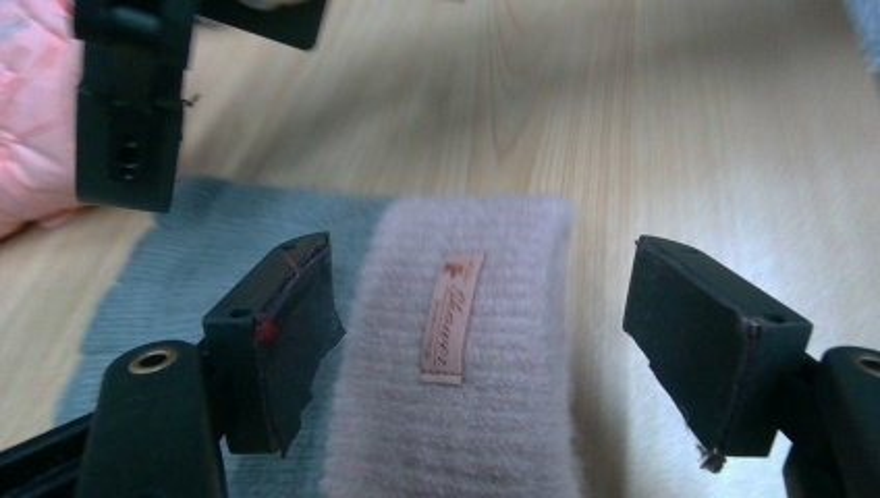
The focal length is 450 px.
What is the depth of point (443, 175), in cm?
17.2
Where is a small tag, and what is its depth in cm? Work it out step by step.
Location: (459, 272)
Endpoints: (439, 383), (461, 254)
Apparent size = √((461 - 439)² + (383 - 254)²) = 131 px
True size ≈ 4.3 cm
Depth = focal length × true size / apparent size = 450 × 4.3 / 131 = 14.8 cm
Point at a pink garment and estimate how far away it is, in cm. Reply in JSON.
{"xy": [38, 44], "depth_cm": 18.8}
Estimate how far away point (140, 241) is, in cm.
18.5
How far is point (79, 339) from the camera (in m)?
0.167
